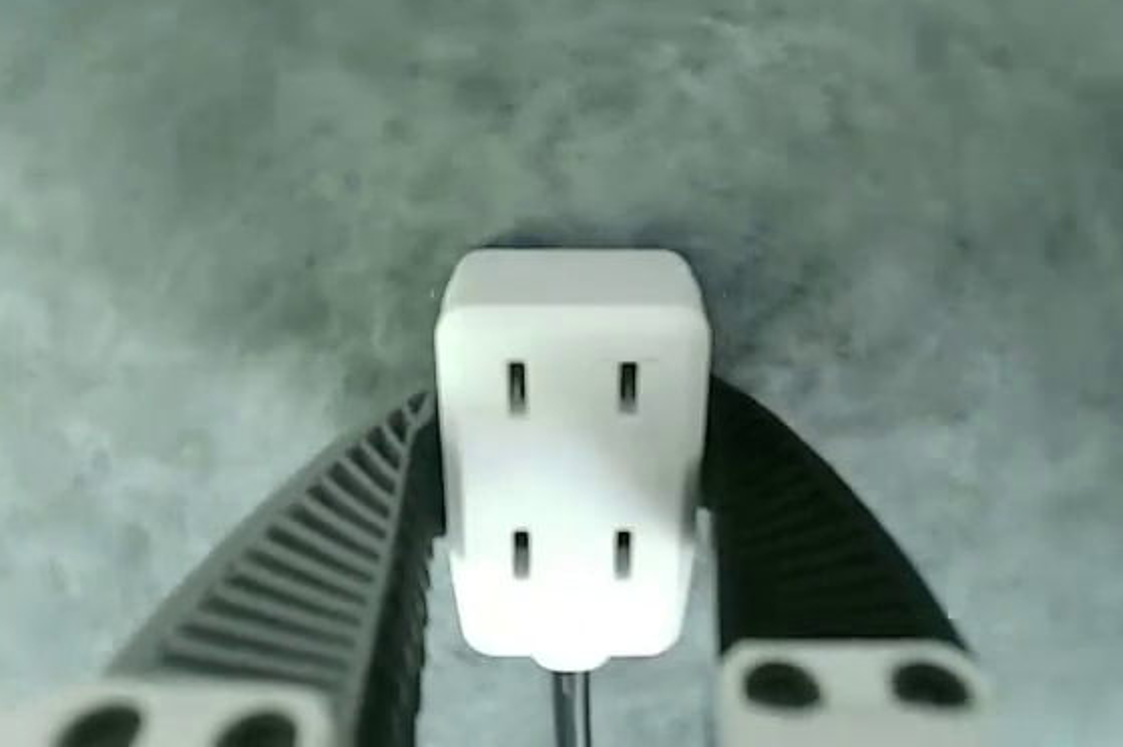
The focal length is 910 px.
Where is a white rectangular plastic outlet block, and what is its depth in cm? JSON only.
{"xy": [575, 354], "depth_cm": 9.9}
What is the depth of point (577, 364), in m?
0.099
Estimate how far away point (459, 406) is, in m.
0.102
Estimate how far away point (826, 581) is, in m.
0.088
